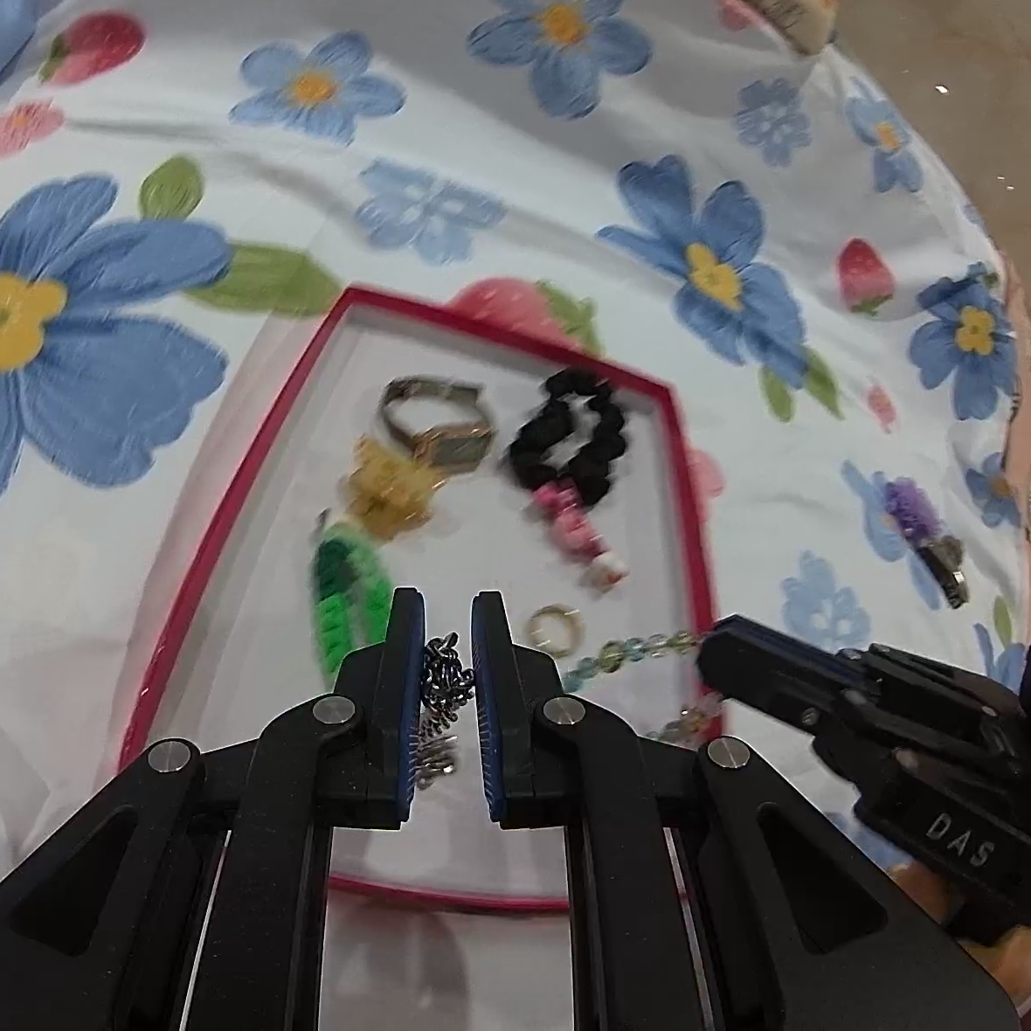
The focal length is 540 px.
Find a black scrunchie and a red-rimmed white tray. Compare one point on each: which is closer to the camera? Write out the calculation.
Black scrunchie: pixel (589, 468), depth ≈ 26.8 cm
Red-rimmed white tray: pixel (234, 650), depth ≈ 18.2 cm
Depths: 18.2 < 26.8
Closer: red-rimmed white tray
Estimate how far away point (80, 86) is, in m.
0.309
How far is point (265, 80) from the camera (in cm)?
35.9
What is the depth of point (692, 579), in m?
0.241
